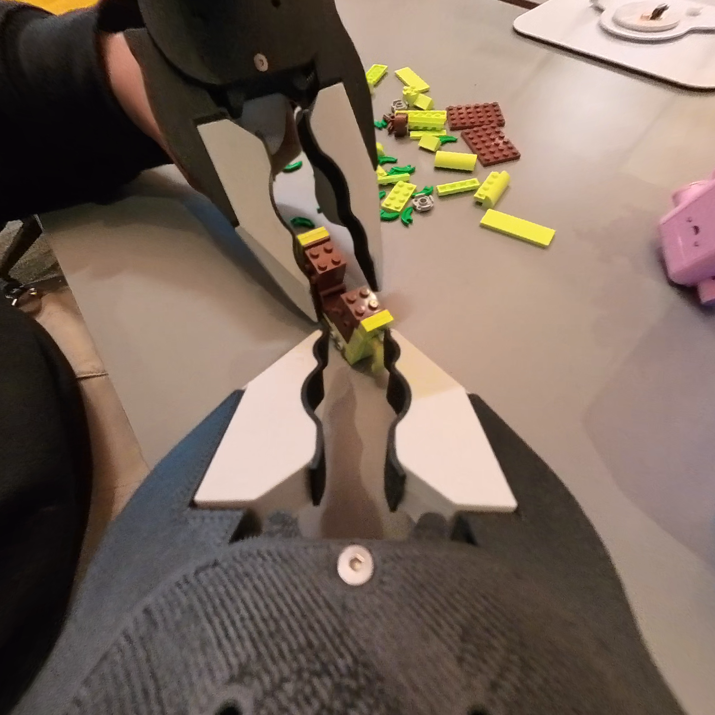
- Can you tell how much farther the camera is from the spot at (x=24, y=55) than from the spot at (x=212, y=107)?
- 5.1 centimeters more distance.
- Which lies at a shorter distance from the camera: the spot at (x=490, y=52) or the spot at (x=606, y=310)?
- It's the spot at (x=606, y=310).
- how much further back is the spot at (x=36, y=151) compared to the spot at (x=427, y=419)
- Looks like 12.8 centimeters.
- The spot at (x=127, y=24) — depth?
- Close to 17.7 centimeters.
